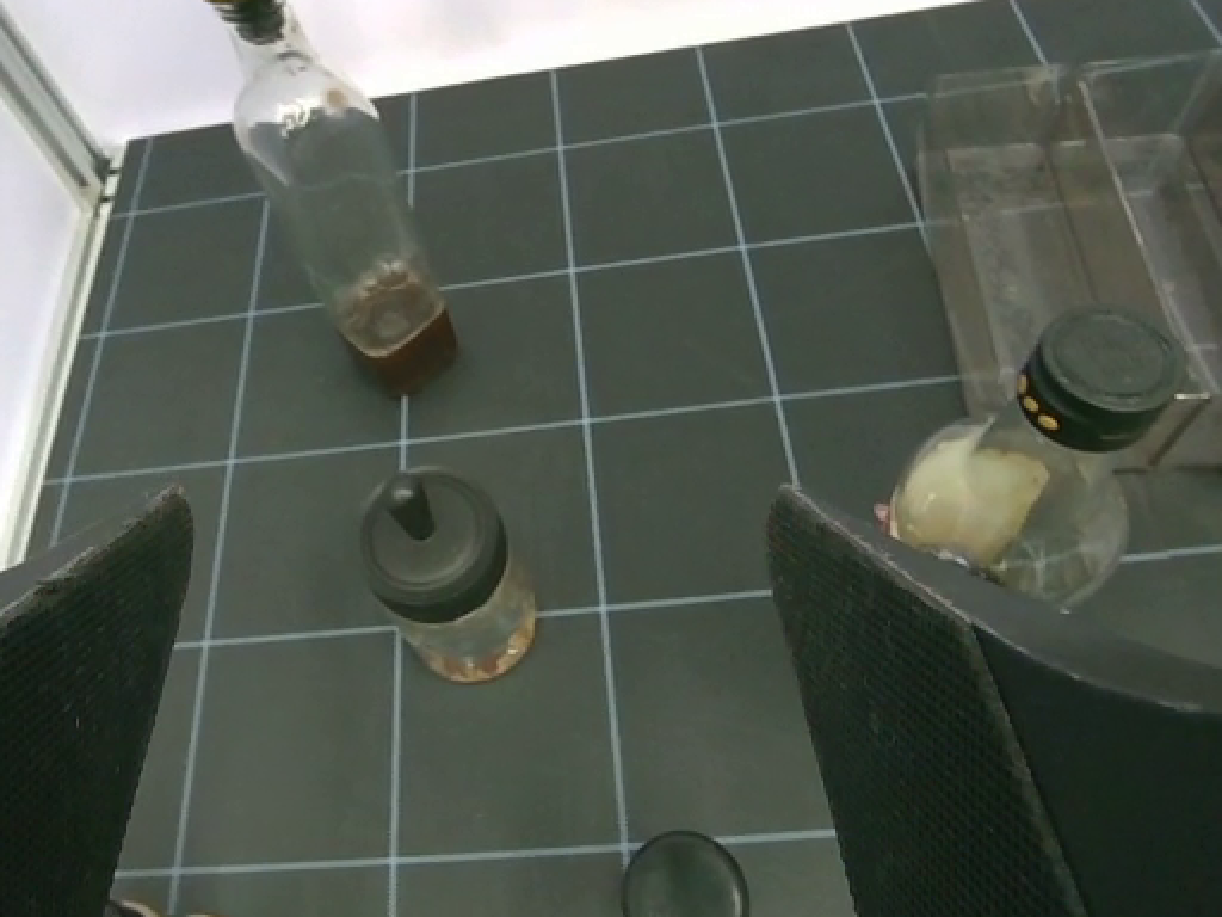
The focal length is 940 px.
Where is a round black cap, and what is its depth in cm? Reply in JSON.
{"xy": [683, 887], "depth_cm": 29.9}
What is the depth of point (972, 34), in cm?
62.6
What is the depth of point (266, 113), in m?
0.39
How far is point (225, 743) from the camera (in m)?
0.46
